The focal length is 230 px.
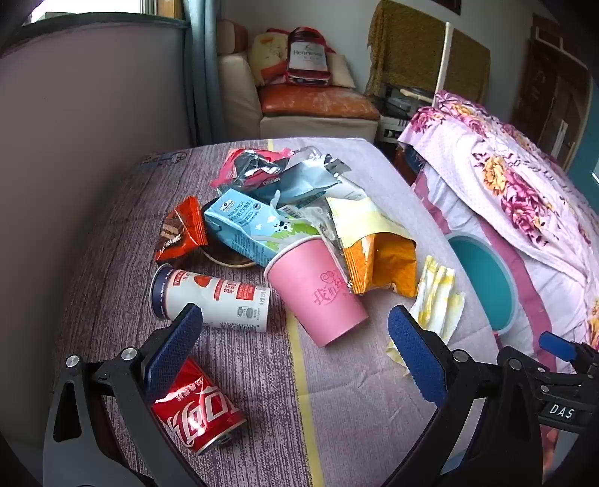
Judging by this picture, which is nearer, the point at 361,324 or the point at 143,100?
the point at 361,324

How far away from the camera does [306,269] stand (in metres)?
0.186

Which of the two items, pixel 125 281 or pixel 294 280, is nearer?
pixel 294 280

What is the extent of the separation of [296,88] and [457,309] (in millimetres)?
1323

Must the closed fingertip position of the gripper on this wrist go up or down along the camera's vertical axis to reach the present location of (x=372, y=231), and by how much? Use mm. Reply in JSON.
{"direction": "up", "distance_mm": 45}

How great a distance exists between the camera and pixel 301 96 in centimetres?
102.6

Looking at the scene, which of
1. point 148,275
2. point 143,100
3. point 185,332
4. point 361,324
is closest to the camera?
point 185,332

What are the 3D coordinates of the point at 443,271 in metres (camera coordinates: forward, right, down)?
(0.213, 0.164, 0.030)

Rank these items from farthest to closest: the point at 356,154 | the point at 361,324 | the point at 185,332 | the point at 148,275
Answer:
the point at 356,154, the point at 148,275, the point at 361,324, the point at 185,332

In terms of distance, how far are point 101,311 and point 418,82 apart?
7.007 ft

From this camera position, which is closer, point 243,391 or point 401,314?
point 401,314

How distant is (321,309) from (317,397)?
8.3 centimetres

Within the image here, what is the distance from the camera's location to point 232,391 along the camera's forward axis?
0.170m

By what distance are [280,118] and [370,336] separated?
1.083m

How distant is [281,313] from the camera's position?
22.4 centimetres

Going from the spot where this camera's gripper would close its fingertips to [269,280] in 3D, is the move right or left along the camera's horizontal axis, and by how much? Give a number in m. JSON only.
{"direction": "left", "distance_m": 0.021}

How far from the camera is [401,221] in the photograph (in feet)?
1.058

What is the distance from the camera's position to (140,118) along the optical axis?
0.520m

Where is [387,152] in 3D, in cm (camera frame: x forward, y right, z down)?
(140.6, 65.0, -63.2)

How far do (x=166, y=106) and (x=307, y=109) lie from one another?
66.2 centimetres

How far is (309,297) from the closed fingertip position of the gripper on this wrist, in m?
0.052

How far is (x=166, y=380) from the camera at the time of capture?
65mm

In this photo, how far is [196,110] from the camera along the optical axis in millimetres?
888

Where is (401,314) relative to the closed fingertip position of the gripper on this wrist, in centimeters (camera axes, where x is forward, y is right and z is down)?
(-3.5, 5.1, -0.2)

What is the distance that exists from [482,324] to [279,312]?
0.856 ft

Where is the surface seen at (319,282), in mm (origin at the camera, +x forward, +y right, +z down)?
(182, 21, 30)

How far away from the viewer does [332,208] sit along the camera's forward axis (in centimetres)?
22.3
